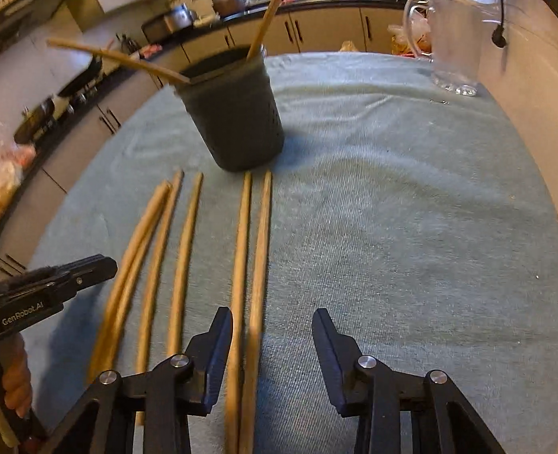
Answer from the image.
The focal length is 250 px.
front-most of the surface at x=322, y=224, the surface at x=372, y=342: the surface at x=372, y=342
nearer of the surface at x=460, y=127 and the surface at x=326, y=396: the surface at x=326, y=396
the surface at x=239, y=257 depth value: 0.16 meters
measured depth of the surface at x=265, y=201: 0.19 meters
the surface at x=286, y=389 z distance from camera: 0.11 meters
straight-line distance the surface at x=286, y=389 to the surface at x=265, y=201: 0.13 meters
